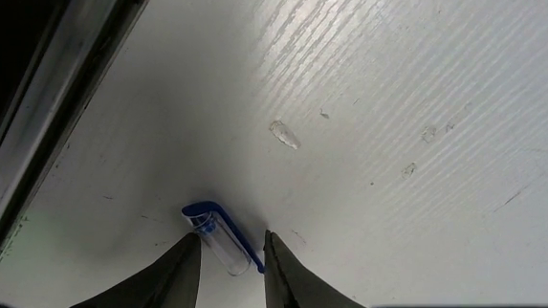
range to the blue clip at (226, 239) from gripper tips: 0.5 cm
